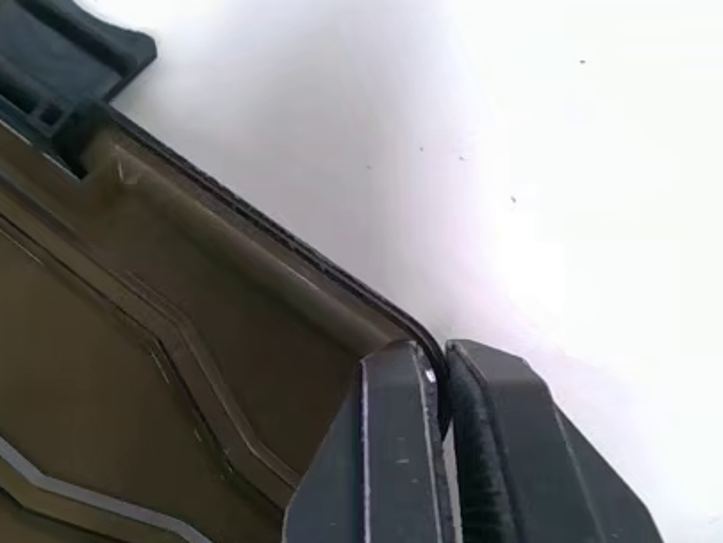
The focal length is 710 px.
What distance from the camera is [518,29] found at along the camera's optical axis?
0.127 m

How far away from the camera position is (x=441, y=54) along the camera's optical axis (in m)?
0.126

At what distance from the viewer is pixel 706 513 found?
0.325ft

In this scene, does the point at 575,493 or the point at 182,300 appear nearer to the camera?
the point at 575,493

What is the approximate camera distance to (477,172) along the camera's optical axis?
118 millimetres

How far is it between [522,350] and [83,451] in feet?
0.221

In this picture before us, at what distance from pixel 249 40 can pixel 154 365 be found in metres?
0.061

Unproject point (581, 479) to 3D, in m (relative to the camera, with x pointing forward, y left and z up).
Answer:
(0.065, -0.021, -0.019)

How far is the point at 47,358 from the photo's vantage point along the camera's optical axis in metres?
0.107

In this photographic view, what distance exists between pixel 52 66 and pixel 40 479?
68mm

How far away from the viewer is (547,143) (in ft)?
0.393

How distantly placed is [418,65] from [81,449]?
0.275ft

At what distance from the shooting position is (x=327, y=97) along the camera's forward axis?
12.3 centimetres

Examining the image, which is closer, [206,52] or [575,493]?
[575,493]

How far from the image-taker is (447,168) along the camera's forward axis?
118mm

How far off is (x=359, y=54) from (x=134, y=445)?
0.076 m

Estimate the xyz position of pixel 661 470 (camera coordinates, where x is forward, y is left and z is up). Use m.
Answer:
(0.102, -0.043, -0.029)

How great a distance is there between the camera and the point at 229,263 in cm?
10.8

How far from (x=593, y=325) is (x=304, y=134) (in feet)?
0.183

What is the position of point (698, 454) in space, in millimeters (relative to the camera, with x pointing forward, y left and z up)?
(102, -49, -27)
